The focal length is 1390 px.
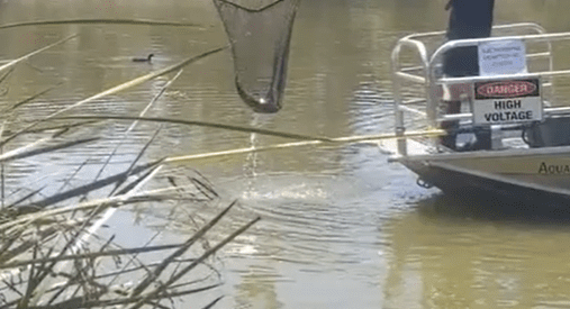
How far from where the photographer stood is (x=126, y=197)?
3223mm

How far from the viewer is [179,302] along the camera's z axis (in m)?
6.84

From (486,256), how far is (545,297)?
0.90m

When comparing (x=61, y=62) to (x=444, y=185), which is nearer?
(x=444, y=185)

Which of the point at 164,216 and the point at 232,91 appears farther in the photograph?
the point at 232,91

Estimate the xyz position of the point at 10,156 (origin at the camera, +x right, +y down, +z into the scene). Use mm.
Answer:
(-608, 4, 3166)

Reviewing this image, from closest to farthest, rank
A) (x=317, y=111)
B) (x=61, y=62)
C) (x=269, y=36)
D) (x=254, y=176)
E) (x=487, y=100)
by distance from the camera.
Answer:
(x=269, y=36) → (x=487, y=100) → (x=254, y=176) → (x=317, y=111) → (x=61, y=62)

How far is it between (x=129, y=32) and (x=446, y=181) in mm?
14981

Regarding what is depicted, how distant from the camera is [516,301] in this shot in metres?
8.18

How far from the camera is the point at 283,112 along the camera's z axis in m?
15.2

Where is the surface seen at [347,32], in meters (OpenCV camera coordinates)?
(1.18, -2.31, 26.14)

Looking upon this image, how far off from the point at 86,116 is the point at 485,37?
7.20m

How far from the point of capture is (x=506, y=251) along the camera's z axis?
9253 millimetres

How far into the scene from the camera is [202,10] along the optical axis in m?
31.1

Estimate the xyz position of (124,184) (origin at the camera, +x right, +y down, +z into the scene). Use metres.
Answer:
(-0.43, 0.08, 3.77)

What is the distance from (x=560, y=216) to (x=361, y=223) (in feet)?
4.83

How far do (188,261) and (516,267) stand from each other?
553 centimetres

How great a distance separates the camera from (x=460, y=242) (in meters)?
9.50

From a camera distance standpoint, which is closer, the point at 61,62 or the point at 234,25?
the point at 234,25

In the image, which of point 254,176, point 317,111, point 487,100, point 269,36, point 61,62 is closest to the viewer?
point 269,36

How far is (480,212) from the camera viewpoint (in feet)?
33.3

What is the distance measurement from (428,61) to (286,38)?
2919mm

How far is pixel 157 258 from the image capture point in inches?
331
